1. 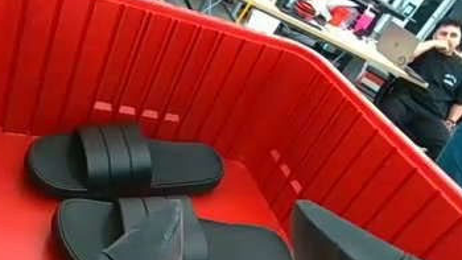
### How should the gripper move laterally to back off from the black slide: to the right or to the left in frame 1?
right

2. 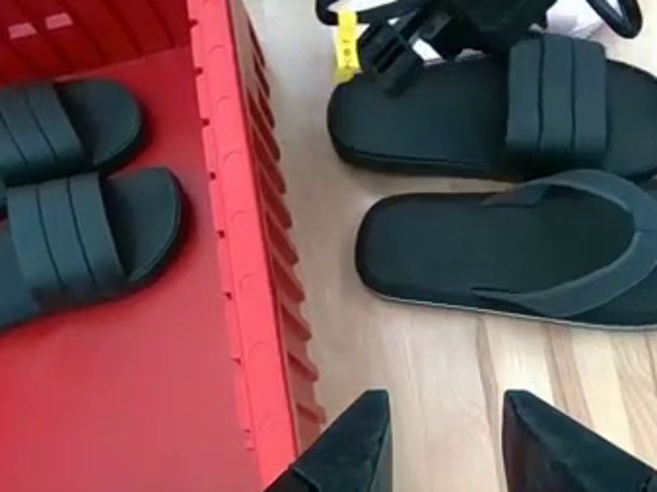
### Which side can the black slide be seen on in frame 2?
right

